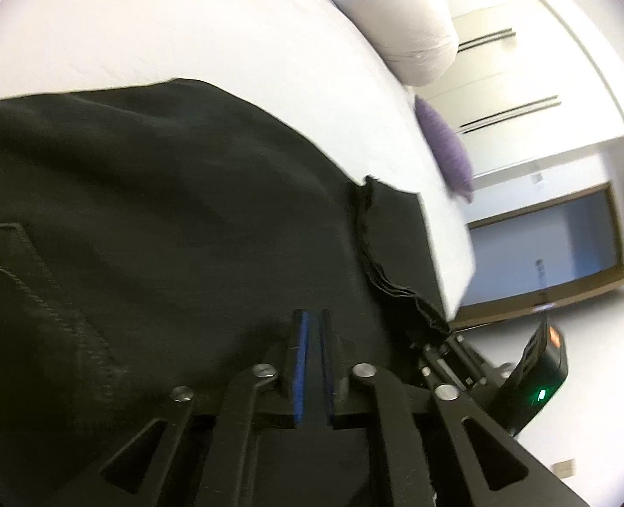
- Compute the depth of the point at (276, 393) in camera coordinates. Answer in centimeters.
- 7.7cm
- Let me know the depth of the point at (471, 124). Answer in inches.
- 85.5in
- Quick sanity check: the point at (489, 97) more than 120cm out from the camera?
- Yep
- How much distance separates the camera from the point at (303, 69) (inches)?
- 13.5in
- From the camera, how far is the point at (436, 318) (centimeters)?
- 26.9cm
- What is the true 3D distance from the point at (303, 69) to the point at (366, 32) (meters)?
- 0.674m
